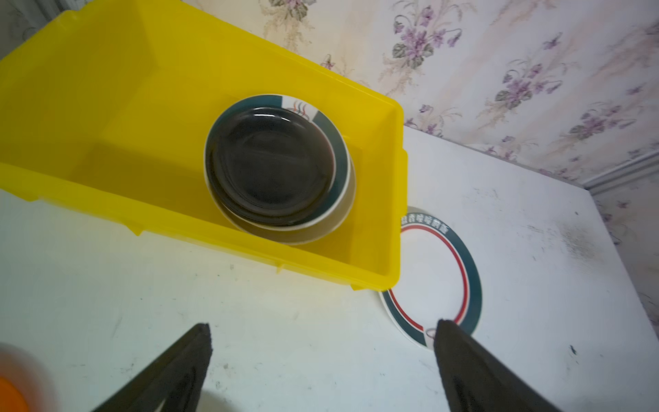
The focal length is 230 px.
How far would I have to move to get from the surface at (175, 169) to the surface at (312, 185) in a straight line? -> I'd say 17.0 cm.
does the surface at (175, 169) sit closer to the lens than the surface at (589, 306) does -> Yes
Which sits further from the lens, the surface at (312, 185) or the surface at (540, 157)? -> The surface at (540, 157), I'd say.
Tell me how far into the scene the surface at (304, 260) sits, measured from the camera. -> Close to 20.0 cm.
